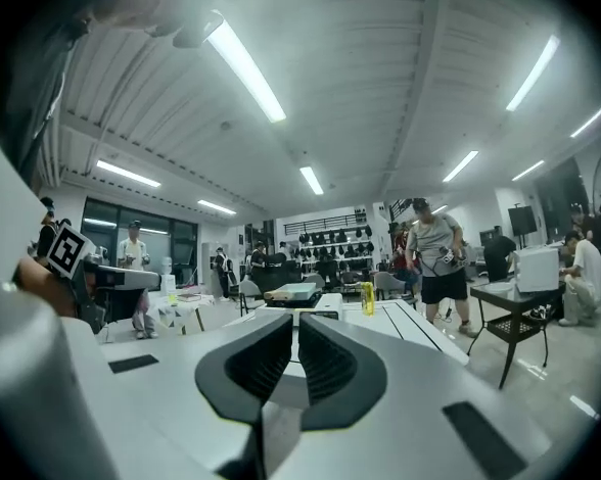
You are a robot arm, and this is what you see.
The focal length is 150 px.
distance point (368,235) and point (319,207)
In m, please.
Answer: 1.50 meters.
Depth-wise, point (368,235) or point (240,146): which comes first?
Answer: Point (240,146).
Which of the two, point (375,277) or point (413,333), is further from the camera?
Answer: Point (375,277).
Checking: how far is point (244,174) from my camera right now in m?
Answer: 3.00 meters.
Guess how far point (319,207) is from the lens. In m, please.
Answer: 4.17 meters.
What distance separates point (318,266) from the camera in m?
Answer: 3.68 meters.
